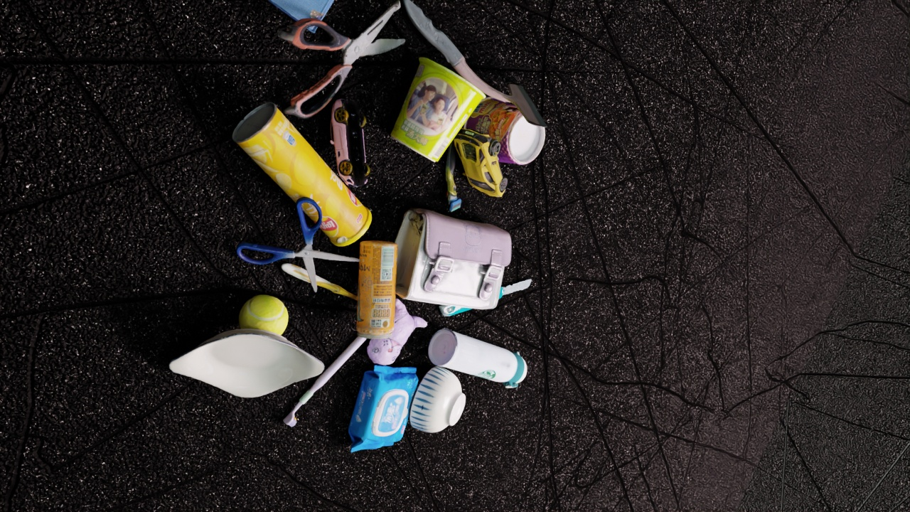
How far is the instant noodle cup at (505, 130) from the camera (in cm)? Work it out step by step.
Edges: (475, 109), (539, 155)
True span parallel to the image plane: about 12.7 cm
Span in pixels = sqrt((539 - 475)^2 + (155 - 109)^2) = 79 px
Focal length: about 650 px
Depth = focal length * true span / span in pixels = 650 * 12.7 / 79 = 104.5 cm
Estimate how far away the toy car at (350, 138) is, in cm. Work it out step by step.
Edges: (344, 99), (352, 187)
True span parallel to the image plane: about 12.3 cm
Span in pixels = sqrt((352 - 344)^2 + (187 - 99)^2) = 88 px
Depth = focal length * true span / span in pixels = 650 * 12.3 / 88 = 90.9 cm
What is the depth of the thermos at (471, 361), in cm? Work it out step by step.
Edges: (429, 343), (526, 375)
True span parallel to the image plane: about 19.0 cm
Span in pixels = sqrt((526 - 429)^2 + (375 - 343)^2) = 102 px
Depth = focal length * true span / span in pixels = 650 * 19.0 / 102 = 121.1 cm
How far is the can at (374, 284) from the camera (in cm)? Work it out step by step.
Edges: (379, 240), (375, 338)
True span parallel to the image plane: about 14.9 cm
Span in pixels = sqrt((379 - 375)^2 + (338 - 240)^2) = 98 px
Depth = focal length * true span / span in pixels = 650 * 14.9 / 98 = 98.8 cm
